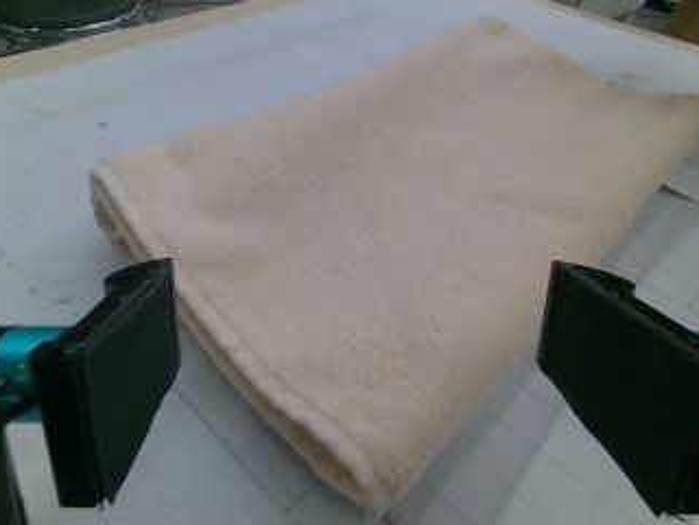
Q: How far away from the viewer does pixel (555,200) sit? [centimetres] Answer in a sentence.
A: In camera coordinates, pixel (555,200) has a depth of 23.8 cm.
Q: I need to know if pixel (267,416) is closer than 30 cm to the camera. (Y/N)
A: Y
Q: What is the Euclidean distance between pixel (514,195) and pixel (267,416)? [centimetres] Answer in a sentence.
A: A straight line from pixel (514,195) to pixel (267,416) would be 16.3 cm long.
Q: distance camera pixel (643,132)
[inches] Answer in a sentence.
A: From the viewpoint of this photo, pixel (643,132) is 11.5 in away.
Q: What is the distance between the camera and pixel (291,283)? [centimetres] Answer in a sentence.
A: Pixel (291,283) appears at a camera distance of 18.3 cm.
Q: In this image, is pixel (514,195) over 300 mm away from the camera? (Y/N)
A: N
